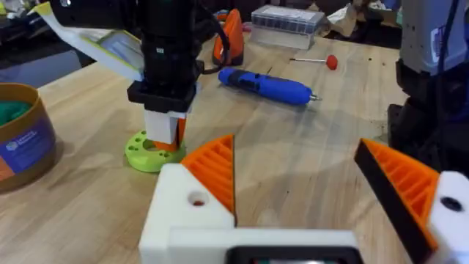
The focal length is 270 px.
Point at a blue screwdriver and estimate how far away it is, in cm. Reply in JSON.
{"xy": [282, 90], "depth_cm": 53.2}
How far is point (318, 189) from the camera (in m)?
0.374
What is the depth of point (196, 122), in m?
0.492
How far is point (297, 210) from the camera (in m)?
0.343
